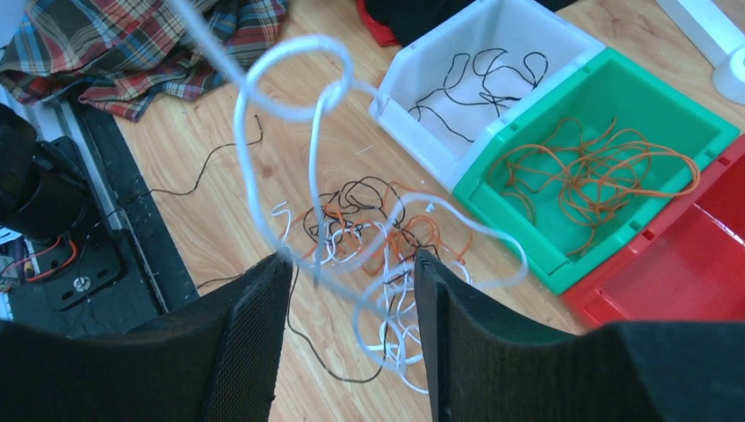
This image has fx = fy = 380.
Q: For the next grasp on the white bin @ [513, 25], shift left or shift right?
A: Right
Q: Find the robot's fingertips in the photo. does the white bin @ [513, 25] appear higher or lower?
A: Higher
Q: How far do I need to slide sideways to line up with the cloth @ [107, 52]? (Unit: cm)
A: Left 28.2 cm
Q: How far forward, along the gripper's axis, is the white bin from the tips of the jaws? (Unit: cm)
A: 30.8 cm
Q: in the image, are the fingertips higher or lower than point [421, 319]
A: Higher
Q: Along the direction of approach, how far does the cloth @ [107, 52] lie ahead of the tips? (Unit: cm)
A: 31.4 cm
